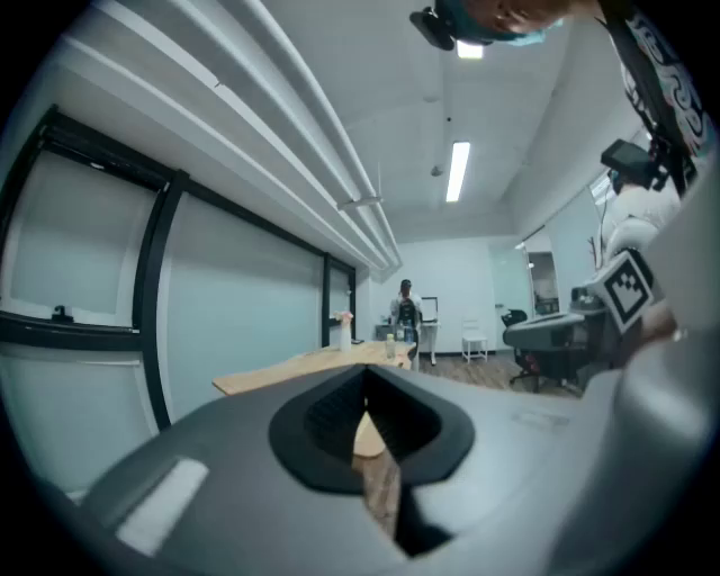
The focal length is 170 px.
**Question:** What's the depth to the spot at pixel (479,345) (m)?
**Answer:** 3.07 m.

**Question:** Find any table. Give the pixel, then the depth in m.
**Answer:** (305,367), 0.93 m

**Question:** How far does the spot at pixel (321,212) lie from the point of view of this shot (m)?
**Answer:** 1.64 m.

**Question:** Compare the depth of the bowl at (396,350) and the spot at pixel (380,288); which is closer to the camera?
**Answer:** I don't see any bowl in this image.

